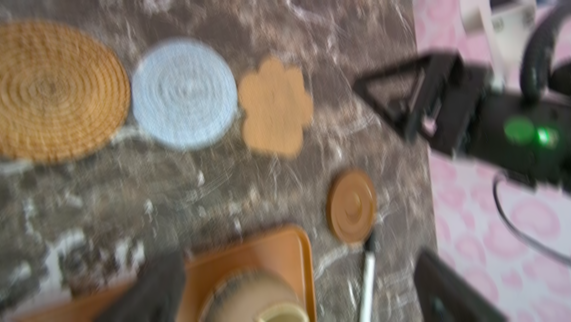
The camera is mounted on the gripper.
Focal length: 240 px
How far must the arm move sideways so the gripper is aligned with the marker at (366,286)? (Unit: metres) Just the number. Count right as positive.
0.115

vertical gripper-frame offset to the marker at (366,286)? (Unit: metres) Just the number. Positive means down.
0.302

